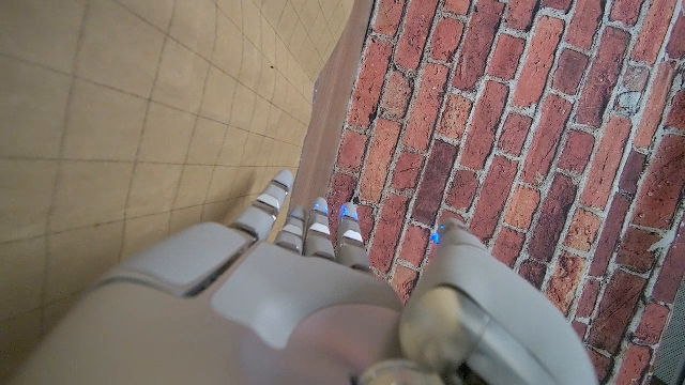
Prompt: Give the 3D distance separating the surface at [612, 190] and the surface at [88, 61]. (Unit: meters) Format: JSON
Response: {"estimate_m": 0.805}

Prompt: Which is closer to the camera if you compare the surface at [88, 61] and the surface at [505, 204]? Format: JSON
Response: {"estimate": "surface at [88, 61]"}

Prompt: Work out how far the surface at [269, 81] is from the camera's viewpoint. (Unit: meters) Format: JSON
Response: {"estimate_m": 0.189}

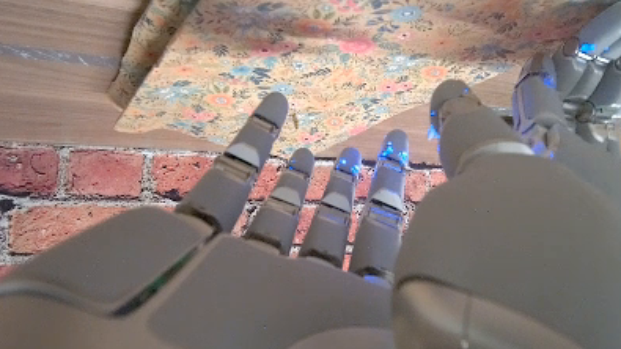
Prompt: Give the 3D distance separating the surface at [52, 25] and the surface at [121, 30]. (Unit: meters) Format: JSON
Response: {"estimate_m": 0.039}

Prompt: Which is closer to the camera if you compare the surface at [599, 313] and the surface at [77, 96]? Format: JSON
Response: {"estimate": "surface at [599, 313]"}

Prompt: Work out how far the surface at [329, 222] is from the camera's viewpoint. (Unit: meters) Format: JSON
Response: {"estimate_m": 0.135}

